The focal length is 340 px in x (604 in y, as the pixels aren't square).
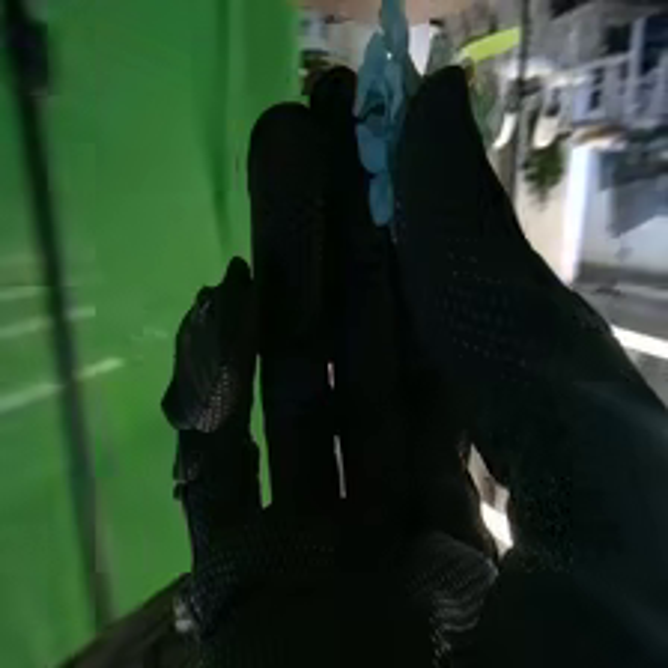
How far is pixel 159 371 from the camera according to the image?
1.20m

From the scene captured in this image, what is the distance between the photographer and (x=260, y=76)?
130.1 centimetres

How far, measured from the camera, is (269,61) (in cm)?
131.2

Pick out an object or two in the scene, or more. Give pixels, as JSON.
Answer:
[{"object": "blue flower", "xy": [380, 126]}]

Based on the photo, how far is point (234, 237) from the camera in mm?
1326

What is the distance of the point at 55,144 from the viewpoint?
0.91 metres

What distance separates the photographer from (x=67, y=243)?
0.96 metres

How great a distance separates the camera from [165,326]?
3.918 feet

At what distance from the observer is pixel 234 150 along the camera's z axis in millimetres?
1278
